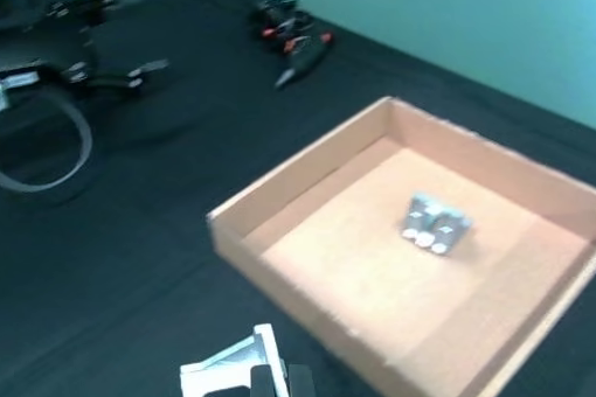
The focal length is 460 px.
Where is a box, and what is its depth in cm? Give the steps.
Location: (437, 331)
Opposite edges: (319, 140), (544, 337)
Apparent span = √((544 − 319)² + (337 − 140)²) = 299 px
Physical span ≈ 20.5 cm
Depth = focal length × physical span ÷ apparent span = 460 × 20.5 ÷ 299 = 31.5 cm
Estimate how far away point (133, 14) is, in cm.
65.4
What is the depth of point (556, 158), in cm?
39.0
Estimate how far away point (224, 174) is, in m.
0.410
